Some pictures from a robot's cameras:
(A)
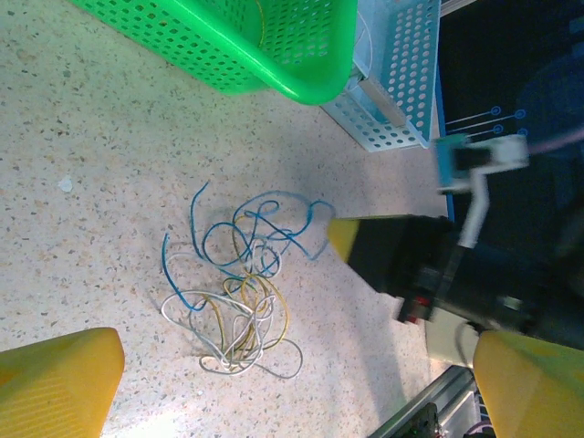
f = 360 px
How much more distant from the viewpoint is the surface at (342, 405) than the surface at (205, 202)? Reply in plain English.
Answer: Around 4.0in deeper.
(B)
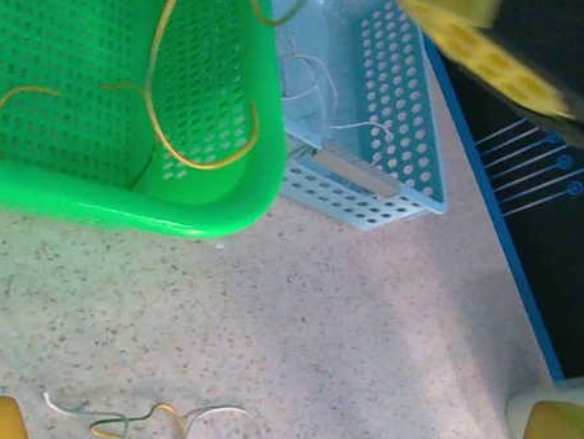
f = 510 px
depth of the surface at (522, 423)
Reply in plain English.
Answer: About 20.1in.
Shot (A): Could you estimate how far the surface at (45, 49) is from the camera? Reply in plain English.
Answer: 8.5in, roughly.
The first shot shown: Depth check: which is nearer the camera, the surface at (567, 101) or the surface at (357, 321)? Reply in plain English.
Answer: That's the surface at (357, 321).
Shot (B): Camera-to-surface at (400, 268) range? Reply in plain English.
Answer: About 19.2in from the camera.
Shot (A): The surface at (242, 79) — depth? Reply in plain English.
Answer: 10.2in, roughly.
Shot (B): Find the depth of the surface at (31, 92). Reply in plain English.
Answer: Approximately 11.3in.
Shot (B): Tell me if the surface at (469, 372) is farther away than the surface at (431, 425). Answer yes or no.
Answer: yes
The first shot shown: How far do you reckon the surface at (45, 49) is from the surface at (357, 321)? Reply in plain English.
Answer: 15.2in
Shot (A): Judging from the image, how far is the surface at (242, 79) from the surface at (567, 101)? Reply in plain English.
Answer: 24.7in or so.
